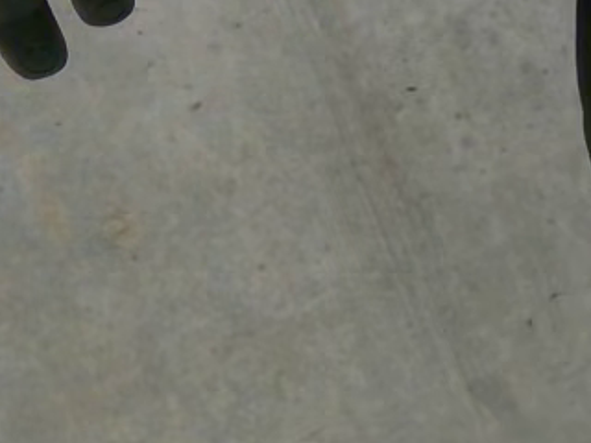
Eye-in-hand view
In the actual world, pixel (431, 362) is how far from pixel (246, 394)? Answer: 7.5 inches
Find the distance between pixel (431, 362) and the camera. Answer: 28.9 inches
how far away is pixel (126, 61) from pixel (132, 133) Answer: 2.8 inches
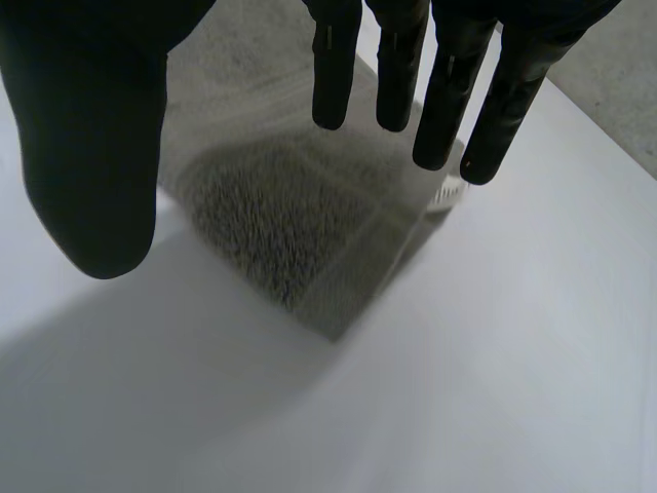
In the actual world, pixel (633, 190) is how far from pixel (626, 55)? Answer: 7.6 inches
Find the distance between pixel (626, 55) and the camera. Answer: 20.5 inches
how far away is pixel (548, 80) from pixel (617, 178) Answer: 7.5 inches
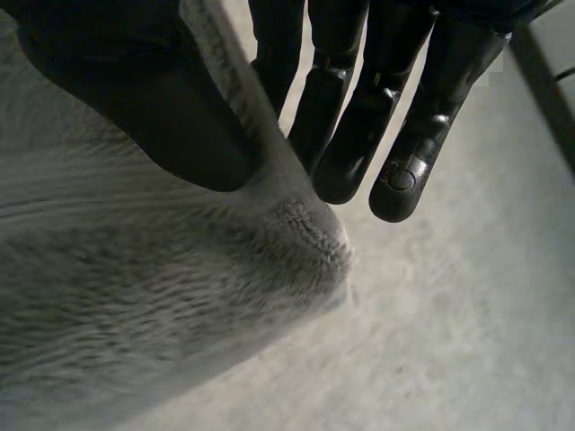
In the actual world, pixel (260, 417) is how far from pixel (302, 336)? Answer: 5.6 inches
Find the distance between pixel (272, 385) and the camera. Answer: 22.6 inches
how far away is pixel (327, 337) from pixel (238, 384) Answer: 6.8 inches
